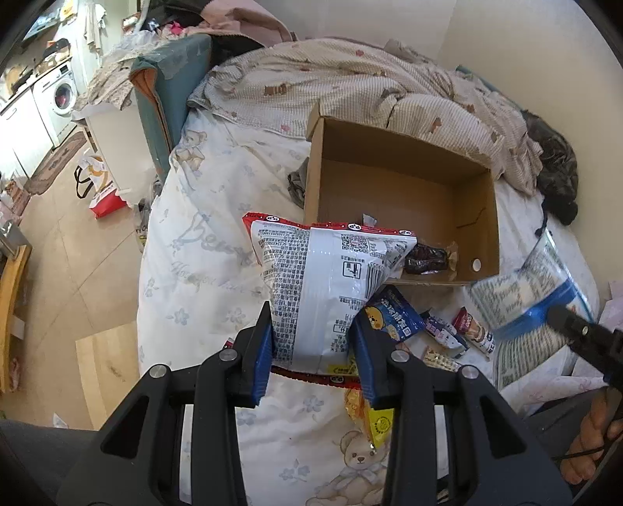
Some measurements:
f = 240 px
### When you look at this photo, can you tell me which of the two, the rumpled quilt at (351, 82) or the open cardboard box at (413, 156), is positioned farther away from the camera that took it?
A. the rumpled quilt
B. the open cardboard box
A

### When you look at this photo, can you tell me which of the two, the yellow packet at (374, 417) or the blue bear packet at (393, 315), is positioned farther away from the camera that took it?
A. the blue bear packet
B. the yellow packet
A

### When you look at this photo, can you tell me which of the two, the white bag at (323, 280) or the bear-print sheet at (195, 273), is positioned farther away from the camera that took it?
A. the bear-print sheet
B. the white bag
A

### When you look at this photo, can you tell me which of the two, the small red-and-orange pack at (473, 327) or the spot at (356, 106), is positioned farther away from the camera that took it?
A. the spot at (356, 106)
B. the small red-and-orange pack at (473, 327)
A

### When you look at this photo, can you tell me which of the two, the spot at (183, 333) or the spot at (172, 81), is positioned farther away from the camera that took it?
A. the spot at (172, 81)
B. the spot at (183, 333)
A

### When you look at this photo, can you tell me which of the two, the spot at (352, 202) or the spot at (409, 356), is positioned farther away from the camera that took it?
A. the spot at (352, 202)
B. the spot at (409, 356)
A

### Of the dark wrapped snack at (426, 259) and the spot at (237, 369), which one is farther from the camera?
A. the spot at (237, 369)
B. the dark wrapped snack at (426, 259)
B

